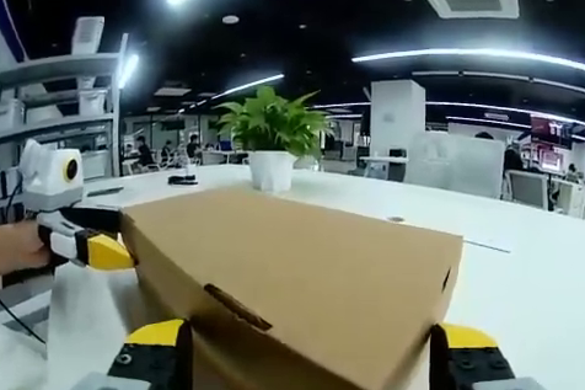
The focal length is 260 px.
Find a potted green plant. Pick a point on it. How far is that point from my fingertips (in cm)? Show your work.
Where the fingertips would meet: at (322, 315), depth ≈ 12.8 cm
Potted green plant: at (274, 128), depth ≈ 75.5 cm
Ahead = object depth − fingertip depth = 75.5 − 12.8 = 62.7 cm
Right of the fingertips ≈ -9.1 cm
Down from the fingertips ≈ -30.0 cm
Distance = √(ahead² + right² + down²) = √(62.7² + (-9.1)² + (-30.0)²) = 70.1 cm
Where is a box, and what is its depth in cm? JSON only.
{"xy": [312, 321], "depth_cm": 8.7}
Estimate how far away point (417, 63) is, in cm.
379.3
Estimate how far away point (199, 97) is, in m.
5.283
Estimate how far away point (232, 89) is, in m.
5.275
